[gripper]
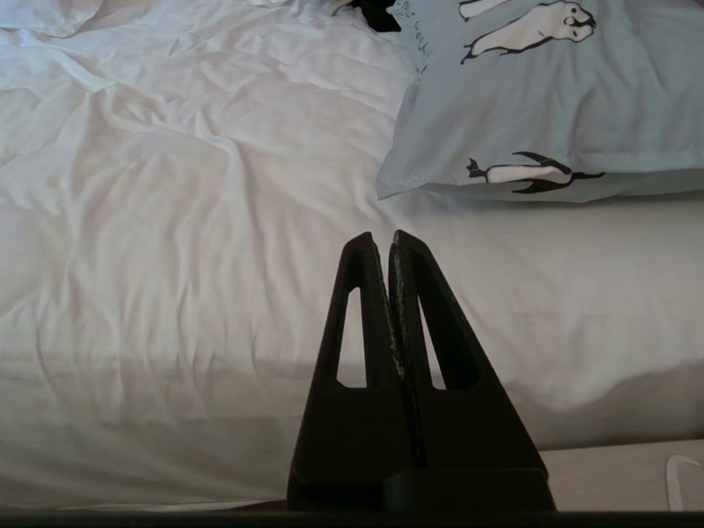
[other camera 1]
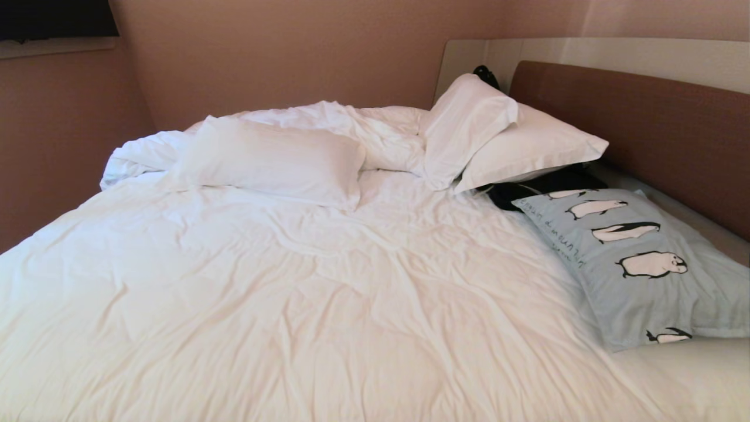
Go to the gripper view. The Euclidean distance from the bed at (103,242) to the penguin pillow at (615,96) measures 45.3 centimetres.
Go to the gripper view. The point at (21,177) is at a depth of 50.0 centimetres.
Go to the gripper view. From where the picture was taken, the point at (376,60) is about 74.5 centimetres away.
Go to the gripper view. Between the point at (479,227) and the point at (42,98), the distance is 60.6 centimetres.
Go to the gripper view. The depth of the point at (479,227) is 43.7 centimetres.
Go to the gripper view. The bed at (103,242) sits 42.7 centimetres from the camera.
